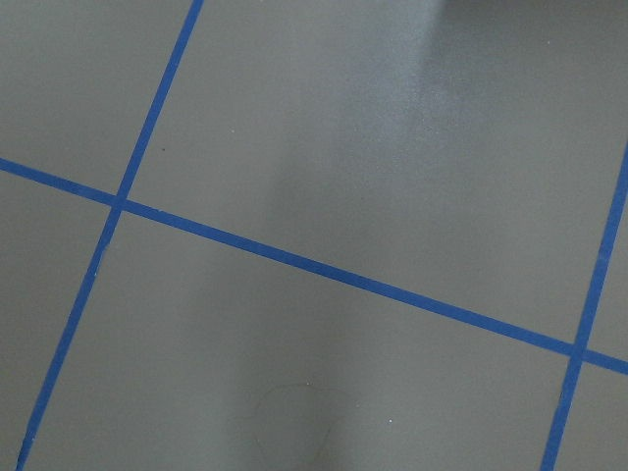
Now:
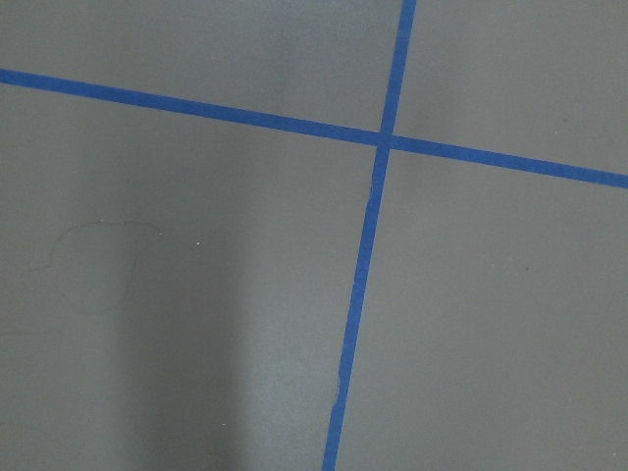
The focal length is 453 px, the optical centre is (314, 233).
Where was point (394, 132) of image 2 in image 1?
[588, 346]
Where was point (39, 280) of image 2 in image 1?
[241, 429]
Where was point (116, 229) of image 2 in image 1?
[317, 394]
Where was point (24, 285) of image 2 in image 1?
[226, 431]
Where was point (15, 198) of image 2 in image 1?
[236, 351]
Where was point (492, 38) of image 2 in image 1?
out of view
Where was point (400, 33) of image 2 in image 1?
[600, 258]
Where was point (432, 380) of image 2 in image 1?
out of view
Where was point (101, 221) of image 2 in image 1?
[306, 384]
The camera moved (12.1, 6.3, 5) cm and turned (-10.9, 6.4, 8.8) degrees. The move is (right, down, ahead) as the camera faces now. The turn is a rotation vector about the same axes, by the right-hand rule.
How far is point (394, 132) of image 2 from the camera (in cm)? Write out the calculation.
Same point in image 1: (588, 346)
Lens distortion: small
Corrected for the turn = (588, 346) rotated by (10.9, -6.4, -8.8) degrees = (525, 218)
Parallax in x = 525 − 394 = 131 px
Pixels from centre = 525 − 314 = 211 px
Depth = (focal length × move right − pixels from centre × move ahead) ÷ parallax = (453 × 12.1 − 211 × 5) ÷ 131 = (5481.3 − 1055) ÷ 131 = 4426.3 ÷ 131 = 33.8 cm
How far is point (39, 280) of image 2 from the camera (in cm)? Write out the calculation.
Same point in image 1: (241, 429)
Lens distortion: small
Corrected for the turn = (241, 429) rotated by (10.9, -6.4, -8.8) degrees = (218, 349)
Parallax in x = 218 − 39 = 179 px
Pixels from centre = 218 − 314 = -96 px
Depth = (focal length × move right − pixels from centre × move ahead) ÷ parallax = (453 × 12.1 − (-96) × 5) ÷ 179 = (5481.3 − (-480)) ÷ 179 = 5961.3 ÷ 179 = 33.3 cm
